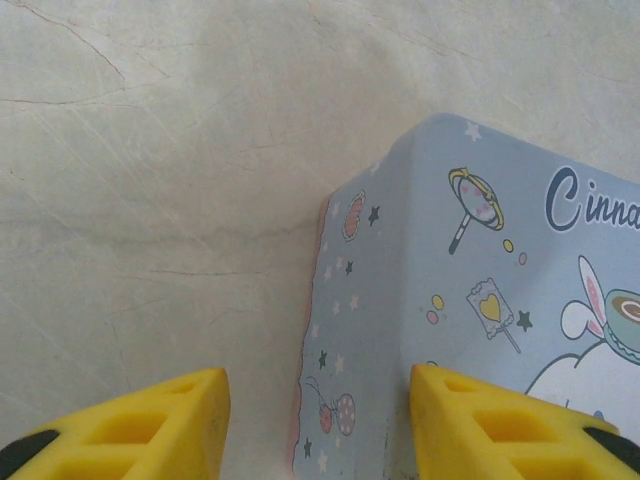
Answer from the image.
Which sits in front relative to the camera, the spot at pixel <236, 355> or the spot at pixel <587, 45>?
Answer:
spot at pixel <236, 355>
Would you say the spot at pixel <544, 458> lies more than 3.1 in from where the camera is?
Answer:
no
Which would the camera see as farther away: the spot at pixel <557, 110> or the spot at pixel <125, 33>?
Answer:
spot at pixel <557, 110>
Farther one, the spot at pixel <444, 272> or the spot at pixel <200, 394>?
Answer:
spot at pixel <444, 272>
